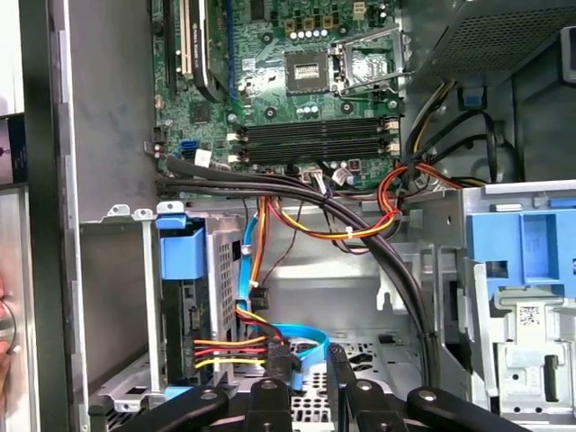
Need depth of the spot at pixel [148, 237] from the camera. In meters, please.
That's 0.223 meters.
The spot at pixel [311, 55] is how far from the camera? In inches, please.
Close to 13.7 inches.
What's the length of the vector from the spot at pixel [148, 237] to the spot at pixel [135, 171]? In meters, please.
Around 0.133 meters.
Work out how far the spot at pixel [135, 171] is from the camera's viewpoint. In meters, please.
Maybe 0.331 meters.
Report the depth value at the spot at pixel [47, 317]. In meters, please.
I'd estimate 0.210 meters.
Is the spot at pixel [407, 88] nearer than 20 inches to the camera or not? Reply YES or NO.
YES.
